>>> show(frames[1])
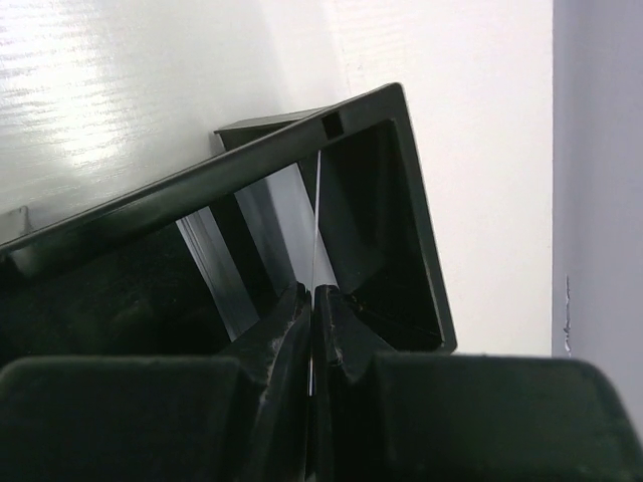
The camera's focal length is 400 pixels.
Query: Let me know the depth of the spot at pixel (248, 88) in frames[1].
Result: 18 cm.
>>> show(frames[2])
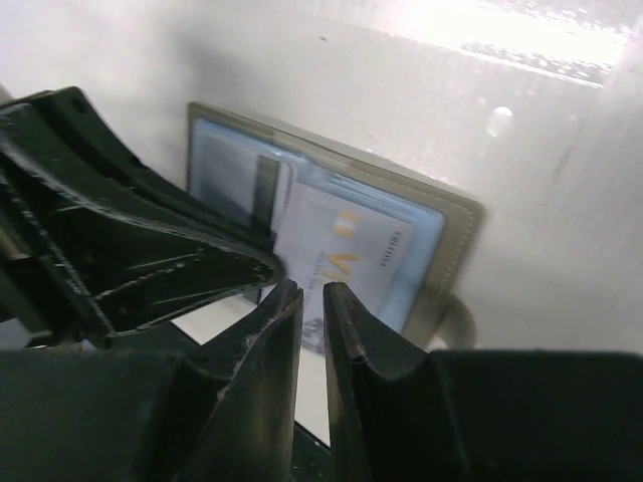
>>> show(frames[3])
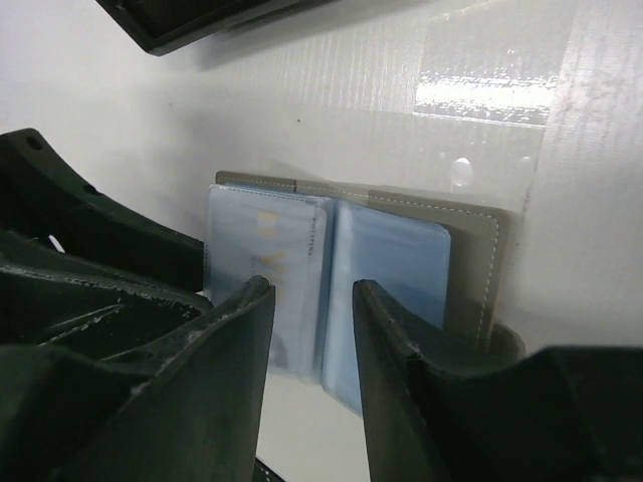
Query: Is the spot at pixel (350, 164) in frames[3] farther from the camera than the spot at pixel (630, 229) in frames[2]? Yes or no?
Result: Yes.
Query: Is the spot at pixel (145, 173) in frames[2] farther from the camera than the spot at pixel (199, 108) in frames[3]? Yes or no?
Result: No.
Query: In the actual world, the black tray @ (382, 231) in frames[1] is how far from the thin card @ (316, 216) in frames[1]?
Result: 5 cm.
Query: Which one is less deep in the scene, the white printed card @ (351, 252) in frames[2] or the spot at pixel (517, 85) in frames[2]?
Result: The spot at pixel (517, 85) in frames[2].
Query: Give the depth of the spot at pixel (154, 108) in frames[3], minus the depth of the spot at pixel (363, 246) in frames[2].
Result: 9 cm.
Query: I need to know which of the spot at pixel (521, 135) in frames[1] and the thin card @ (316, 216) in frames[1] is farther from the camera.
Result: The spot at pixel (521, 135) in frames[1].
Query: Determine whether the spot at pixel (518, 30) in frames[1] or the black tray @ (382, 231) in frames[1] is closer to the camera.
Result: The black tray @ (382, 231) in frames[1].
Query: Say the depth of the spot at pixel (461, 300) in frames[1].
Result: 31 cm.
